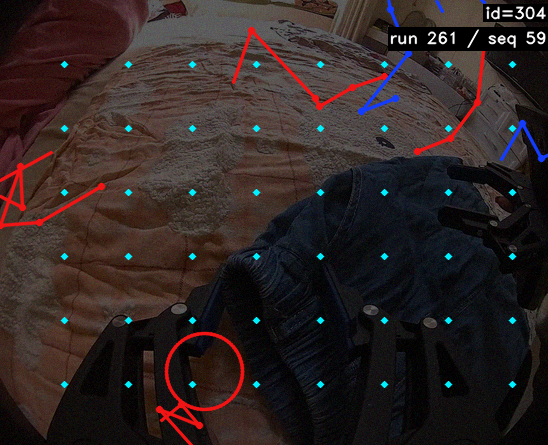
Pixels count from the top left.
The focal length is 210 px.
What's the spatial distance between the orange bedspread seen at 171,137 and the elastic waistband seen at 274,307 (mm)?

Estimated: 181 millimeters.

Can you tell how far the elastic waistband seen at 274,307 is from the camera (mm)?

That's 94 millimeters.

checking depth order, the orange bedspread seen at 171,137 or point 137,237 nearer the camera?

Point 137,237 is in front.

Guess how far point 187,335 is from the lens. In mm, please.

Maybe 64 millimeters.

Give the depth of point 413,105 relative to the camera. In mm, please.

425 millimeters or so.

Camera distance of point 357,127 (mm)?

The camera is 257 millimeters from point 357,127.

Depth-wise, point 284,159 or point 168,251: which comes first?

Point 168,251 is nearer.

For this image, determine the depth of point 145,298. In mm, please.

Approximately 101 millimeters.

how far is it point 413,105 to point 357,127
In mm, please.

Around 370 millimeters, point to point.

